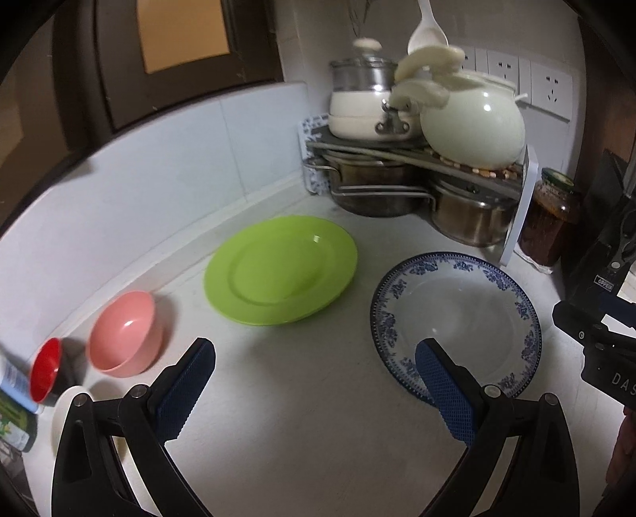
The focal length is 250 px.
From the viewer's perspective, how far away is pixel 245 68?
0.323 metres

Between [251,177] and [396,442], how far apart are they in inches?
16.51

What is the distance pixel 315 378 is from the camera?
0.213m

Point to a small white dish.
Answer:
[64, 409]

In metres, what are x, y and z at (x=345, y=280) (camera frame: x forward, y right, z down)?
(0.278, 0.035, 0.012)

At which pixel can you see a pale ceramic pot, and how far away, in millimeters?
(472, 119), 184 millimeters

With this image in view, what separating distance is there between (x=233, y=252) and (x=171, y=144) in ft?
0.624

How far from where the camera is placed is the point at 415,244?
335mm

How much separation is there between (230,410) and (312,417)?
3.10 inches

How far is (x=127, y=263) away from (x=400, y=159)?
424 mm

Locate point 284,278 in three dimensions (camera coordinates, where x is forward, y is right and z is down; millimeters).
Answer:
(313, -39, 11)

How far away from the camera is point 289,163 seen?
431 millimetres

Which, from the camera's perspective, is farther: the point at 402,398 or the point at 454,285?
the point at 454,285

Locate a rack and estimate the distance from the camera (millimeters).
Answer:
[397,153], 295 millimeters

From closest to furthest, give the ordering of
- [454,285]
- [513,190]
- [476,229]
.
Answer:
[513,190], [454,285], [476,229]

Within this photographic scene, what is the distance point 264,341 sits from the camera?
250mm

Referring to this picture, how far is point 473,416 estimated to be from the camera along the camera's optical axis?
53 mm

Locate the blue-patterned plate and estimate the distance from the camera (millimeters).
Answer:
[456, 313], 237 millimeters

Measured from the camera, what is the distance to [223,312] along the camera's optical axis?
0.264 metres

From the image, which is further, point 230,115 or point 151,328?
point 230,115

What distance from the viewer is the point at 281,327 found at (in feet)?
0.861
